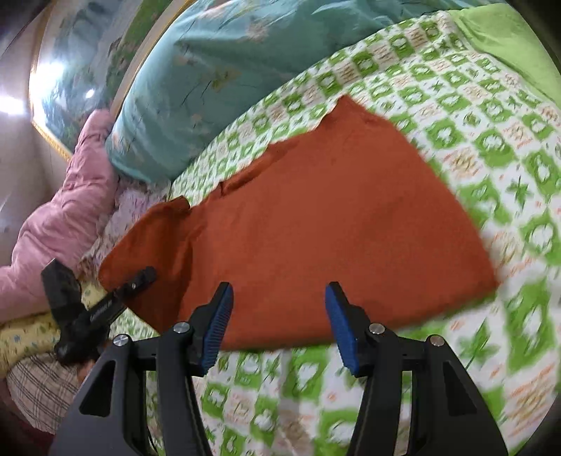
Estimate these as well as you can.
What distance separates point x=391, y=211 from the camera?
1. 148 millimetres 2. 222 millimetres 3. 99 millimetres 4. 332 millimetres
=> 1
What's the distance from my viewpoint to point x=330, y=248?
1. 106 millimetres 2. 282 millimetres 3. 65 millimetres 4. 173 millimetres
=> 4
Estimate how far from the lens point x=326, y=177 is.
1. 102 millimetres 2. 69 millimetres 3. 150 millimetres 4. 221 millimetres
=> 4
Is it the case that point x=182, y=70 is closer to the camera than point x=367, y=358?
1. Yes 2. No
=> 2
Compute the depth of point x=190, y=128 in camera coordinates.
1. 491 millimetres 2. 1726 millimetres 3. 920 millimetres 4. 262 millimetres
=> 1
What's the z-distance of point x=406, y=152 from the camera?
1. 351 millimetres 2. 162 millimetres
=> 2
